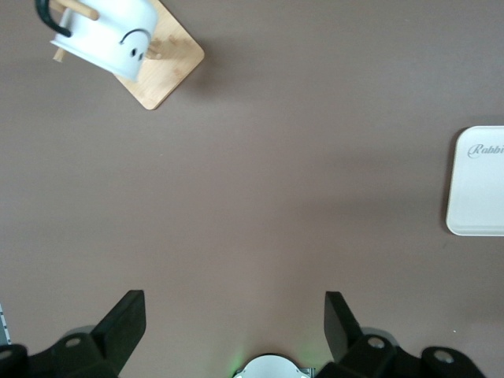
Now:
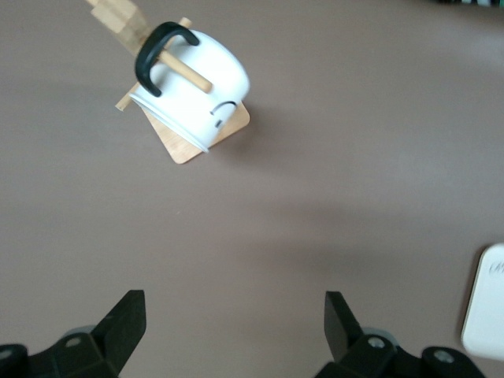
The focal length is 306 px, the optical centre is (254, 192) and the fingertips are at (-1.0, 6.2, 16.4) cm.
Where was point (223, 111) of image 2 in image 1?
[133, 39]
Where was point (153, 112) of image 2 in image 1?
[77, 55]
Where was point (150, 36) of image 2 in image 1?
out of view
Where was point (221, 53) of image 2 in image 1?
out of view
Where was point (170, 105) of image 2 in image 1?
[84, 43]
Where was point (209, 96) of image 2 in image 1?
[111, 26]
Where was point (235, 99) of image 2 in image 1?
[142, 26]
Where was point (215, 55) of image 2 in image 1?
out of view
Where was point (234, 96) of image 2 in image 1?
[140, 23]
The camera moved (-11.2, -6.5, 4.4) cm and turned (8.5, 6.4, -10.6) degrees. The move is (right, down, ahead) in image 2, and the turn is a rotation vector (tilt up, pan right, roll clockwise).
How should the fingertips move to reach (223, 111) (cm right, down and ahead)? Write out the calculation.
In image 1: (133, 39)
Lens distortion: small
With the camera's turn undone = (133, 39) rotated by (-8.5, -6.4, 10.6) degrees = (127, 65)
Disparity in x = 127 - 223 = -96 px
Pixels from centre = 127 - 254 = -127 px
Depth = (focal length × move right - pixels from centre × move ahead) / disparity = (306 × (-11.2) - (-127) × 4.4) / (-96) = (-3427.2 - (-558.8)) / (-96) = -2868.4 / (-96) = 29.9 cm
Right of the camera = (x - centre x) × depth / focal length = (223 - 254) × 29.9 / 306 = -3.0 cm
Down from the camera = (y - centre y) × depth / focal length = (111 - 192) × 29.9 / 306 = -7.9 cm
Offset = (right, down, depth) - fingertips = (-3.0, -7.9, 29.9) - (-1.0, 6.2, 16.4) = (-2.0, -14.1, 13.5) cm
If I closed now, would that point be between the fingertips? no
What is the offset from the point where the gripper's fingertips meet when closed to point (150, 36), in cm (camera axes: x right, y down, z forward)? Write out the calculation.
In image 1: out of view, so can't triangulate
Estimated depth ≈ 24.1 cm
Right of the camera ≈ -8.3 cm
Down from the camera ≈ -12.4 cm
Offset = (right, down, depth) - fingertips = (-8.3, -12.4, 24.1) - (-1.0, 6.2, 16.4) = (-7.3, -18.6, 7.7) cm
If I closed now, would that point be between the fingertips? no
